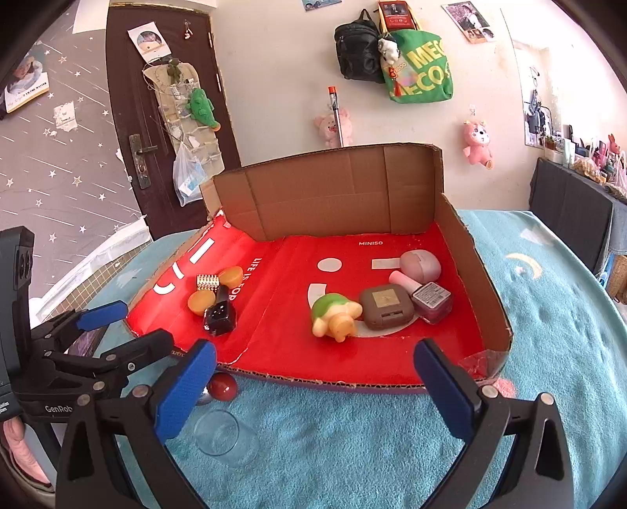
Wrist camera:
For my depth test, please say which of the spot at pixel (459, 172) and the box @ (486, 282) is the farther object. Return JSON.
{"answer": "spot at pixel (459, 172)"}
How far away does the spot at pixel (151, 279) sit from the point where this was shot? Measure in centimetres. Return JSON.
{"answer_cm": 25.5}
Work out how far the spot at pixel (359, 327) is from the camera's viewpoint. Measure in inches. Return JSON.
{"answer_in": 8.7}
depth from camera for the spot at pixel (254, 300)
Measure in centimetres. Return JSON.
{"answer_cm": 28.1}
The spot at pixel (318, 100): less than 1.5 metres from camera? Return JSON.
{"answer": true}
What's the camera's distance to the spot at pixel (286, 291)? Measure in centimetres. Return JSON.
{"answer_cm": 28.4}
